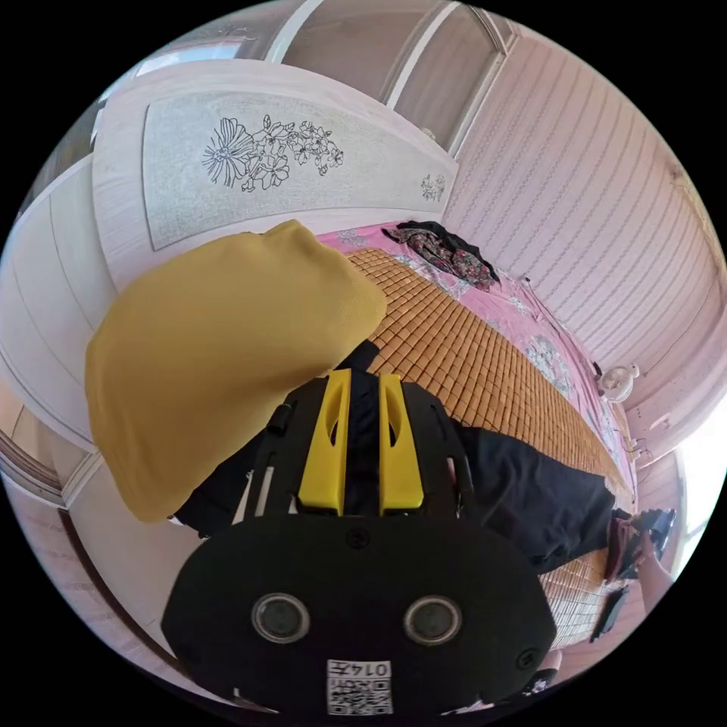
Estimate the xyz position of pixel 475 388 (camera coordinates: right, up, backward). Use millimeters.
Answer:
(233, -37, -423)

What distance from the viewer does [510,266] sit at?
49.47 inches

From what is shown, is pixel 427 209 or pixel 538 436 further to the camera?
pixel 427 209

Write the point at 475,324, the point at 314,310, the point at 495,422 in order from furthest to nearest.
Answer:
the point at 475,324 → the point at 495,422 → the point at 314,310

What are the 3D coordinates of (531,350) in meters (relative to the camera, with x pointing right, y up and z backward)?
(0.611, 0.077, -0.652)

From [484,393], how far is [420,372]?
6.29 inches

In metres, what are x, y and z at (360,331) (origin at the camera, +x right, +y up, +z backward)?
(-0.005, 0.035, -0.188)

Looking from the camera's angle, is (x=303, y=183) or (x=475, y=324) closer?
(x=303, y=183)

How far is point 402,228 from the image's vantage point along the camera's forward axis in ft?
2.94

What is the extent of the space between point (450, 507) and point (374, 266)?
651mm

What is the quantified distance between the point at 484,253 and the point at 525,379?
1.30 meters

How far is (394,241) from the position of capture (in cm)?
79.7

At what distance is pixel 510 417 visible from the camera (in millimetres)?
406

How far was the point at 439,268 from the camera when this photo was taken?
76.0cm

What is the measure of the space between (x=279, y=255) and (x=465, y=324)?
1.783ft

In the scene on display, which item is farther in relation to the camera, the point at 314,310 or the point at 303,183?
the point at 303,183

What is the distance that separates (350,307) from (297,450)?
5.21 inches

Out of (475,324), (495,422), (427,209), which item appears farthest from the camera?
(427,209)

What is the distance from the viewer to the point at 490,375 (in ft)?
1.52

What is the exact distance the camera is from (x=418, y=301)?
0.55 m

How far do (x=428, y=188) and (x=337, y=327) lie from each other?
126.4 cm

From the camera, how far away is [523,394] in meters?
0.47

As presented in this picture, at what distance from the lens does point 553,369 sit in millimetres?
646
